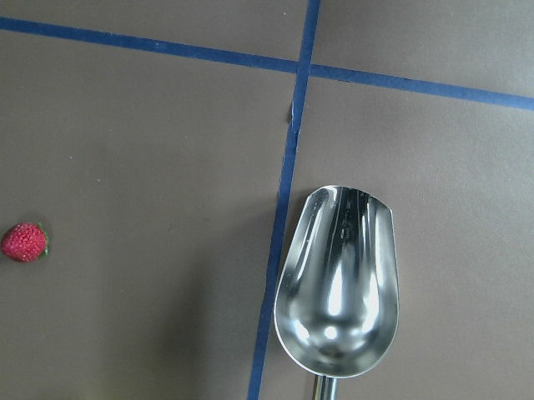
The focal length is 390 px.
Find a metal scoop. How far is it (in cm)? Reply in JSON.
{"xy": [338, 282], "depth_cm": 31.3}
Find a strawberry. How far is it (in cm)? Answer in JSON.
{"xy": [23, 242], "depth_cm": 30.6}
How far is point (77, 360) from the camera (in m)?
0.340
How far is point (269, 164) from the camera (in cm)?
32.9
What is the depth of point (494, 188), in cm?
33.3
